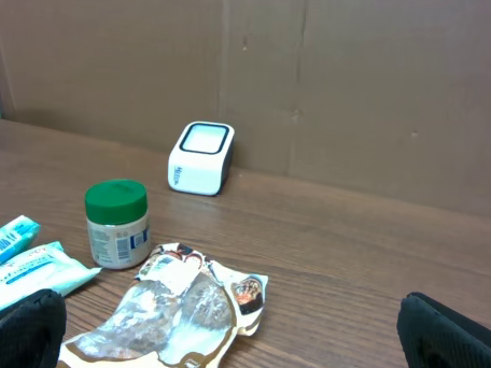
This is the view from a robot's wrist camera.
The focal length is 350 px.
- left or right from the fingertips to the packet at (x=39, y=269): Left.
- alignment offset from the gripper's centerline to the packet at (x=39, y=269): Left: 194 mm, down: 152 mm.
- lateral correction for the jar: Left.
